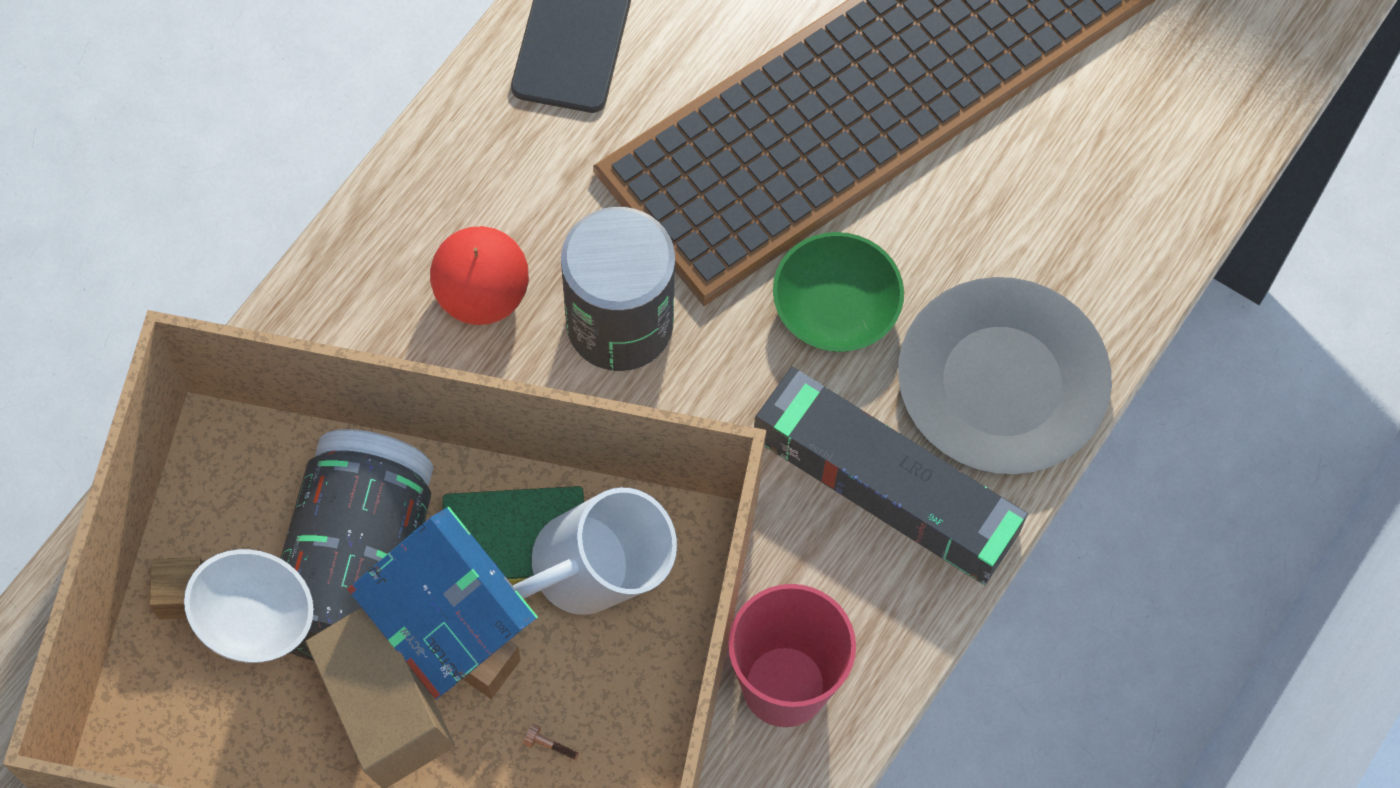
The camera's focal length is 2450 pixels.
Give me the direct distance from the spot at pixel <196, 350> to the box seen at <889, 475>.
0.46 m.
Estimate the distance that separates the block seen at <171, 585> and the cup seen at <791, 652>.
0.40 m.
What's the depth to the cup seen at <791, 652>?
1.60 m.
camera to the keyboard seen at <835, 121> distance pls
1.74 m.
